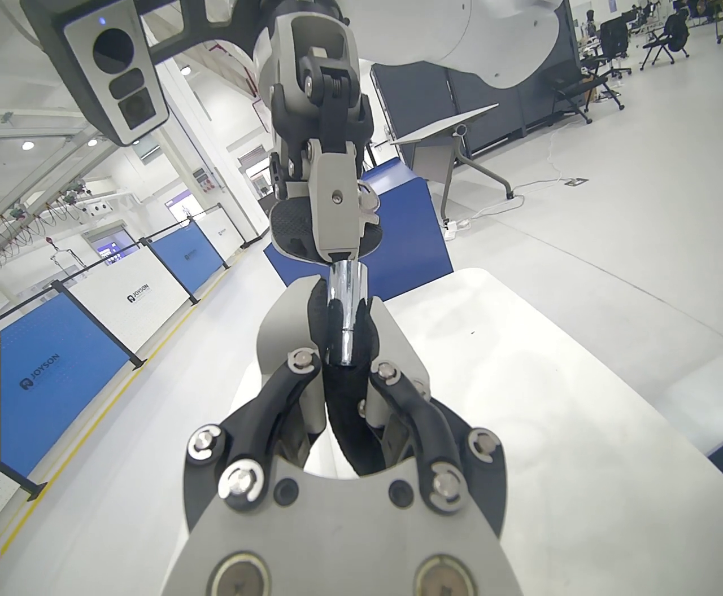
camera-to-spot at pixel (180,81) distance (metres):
4.47
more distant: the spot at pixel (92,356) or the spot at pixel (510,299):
spot at pixel (92,356)
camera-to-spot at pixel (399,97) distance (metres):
3.30
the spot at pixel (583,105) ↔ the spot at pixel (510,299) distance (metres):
4.83
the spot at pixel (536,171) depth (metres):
2.45
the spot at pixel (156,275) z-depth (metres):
3.74
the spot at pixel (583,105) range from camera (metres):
3.30
